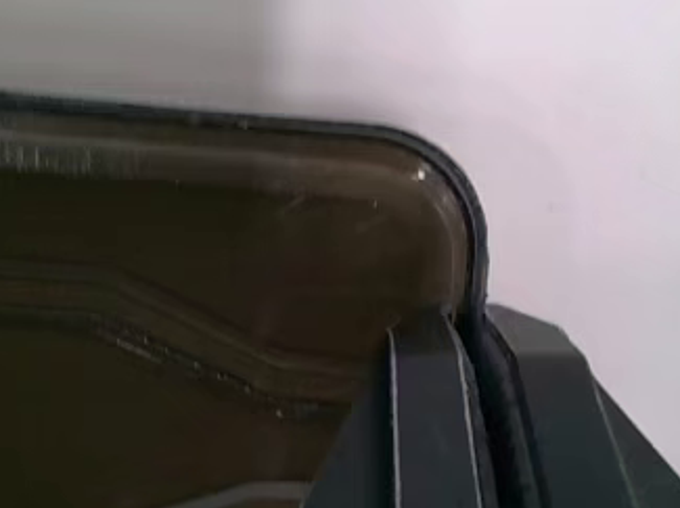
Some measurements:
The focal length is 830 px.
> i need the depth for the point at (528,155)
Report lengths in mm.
about 113 mm
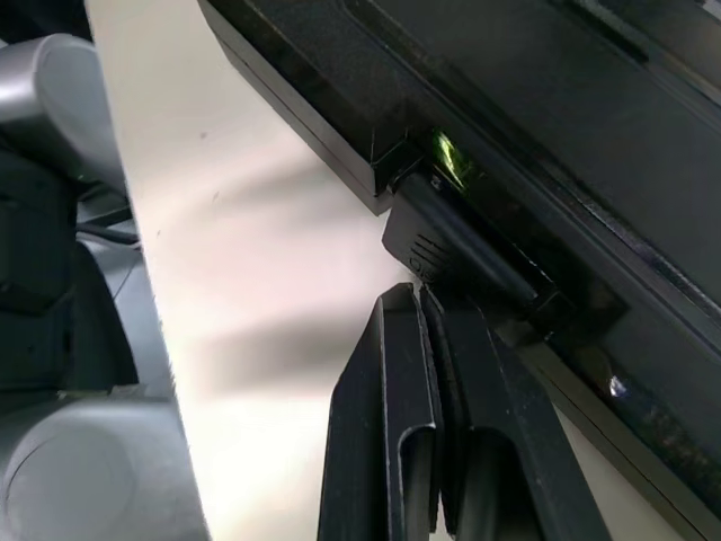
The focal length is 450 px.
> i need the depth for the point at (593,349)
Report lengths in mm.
about 72 mm
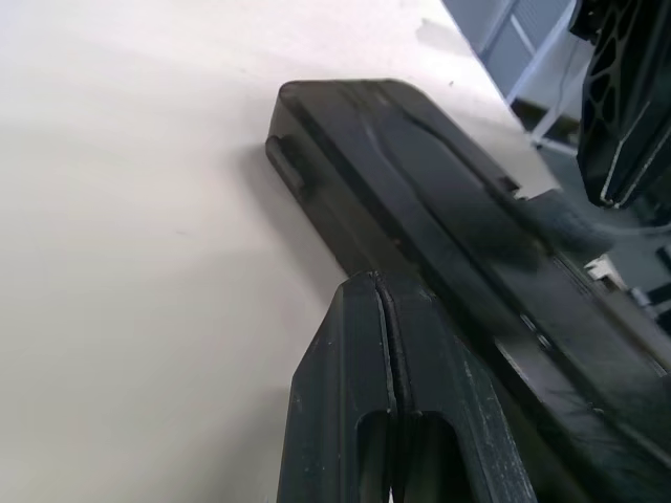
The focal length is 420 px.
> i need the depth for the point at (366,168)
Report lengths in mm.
about 136 mm
